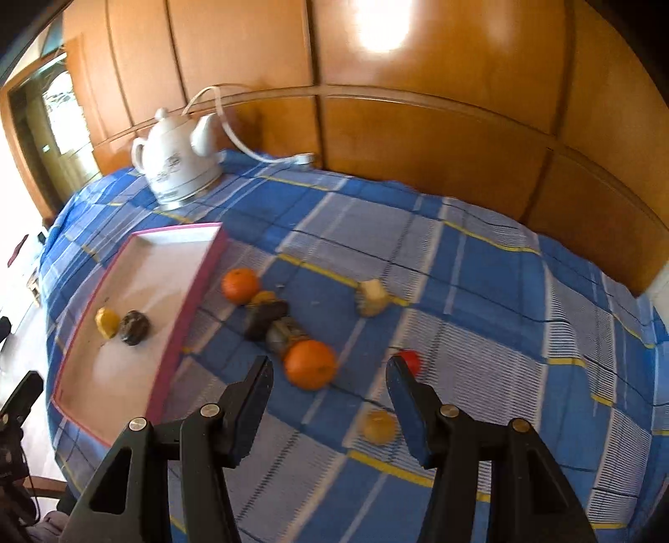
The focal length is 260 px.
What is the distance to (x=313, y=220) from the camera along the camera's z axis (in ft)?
1.16

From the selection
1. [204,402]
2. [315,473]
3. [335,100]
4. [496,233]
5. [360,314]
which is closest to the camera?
[315,473]

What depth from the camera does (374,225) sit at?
339mm

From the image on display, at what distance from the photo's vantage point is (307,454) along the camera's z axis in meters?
0.18

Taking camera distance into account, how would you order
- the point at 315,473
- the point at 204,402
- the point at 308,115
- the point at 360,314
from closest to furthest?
the point at 315,473, the point at 204,402, the point at 360,314, the point at 308,115

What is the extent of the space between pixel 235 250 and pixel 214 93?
41.7 centimetres

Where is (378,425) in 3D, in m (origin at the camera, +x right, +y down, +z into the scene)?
(0.038, 0.101, 0.173)

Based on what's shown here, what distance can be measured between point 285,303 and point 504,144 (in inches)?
15.06

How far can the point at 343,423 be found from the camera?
0.19 metres

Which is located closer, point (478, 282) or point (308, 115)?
point (478, 282)

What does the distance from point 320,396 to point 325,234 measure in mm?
207

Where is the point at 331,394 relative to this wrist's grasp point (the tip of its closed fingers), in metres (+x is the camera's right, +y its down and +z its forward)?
(0.001, 0.053, 0.082)

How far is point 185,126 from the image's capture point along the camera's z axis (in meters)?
0.34

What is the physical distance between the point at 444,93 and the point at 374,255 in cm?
27.1

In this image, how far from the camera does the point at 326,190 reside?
1.311 ft

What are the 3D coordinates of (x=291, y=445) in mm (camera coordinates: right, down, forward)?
(-31, 126, 183)

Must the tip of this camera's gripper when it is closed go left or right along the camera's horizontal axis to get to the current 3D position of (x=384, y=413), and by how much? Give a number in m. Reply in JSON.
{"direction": "right", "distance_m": 0.042}

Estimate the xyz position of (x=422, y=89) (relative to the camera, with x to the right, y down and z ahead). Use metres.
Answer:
(0.137, -0.298, 0.271)

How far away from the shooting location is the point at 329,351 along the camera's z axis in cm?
20.7

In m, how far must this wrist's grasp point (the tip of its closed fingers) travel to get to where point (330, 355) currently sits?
0.08

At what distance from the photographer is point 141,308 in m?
0.27

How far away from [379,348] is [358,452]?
0.10 meters

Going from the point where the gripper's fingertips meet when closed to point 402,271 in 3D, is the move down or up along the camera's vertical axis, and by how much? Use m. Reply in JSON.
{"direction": "up", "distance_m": 0.060}

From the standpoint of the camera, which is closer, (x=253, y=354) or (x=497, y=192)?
(x=253, y=354)

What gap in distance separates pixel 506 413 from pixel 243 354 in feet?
0.86

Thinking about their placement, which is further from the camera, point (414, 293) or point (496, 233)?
point (496, 233)

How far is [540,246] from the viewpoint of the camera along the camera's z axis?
304mm
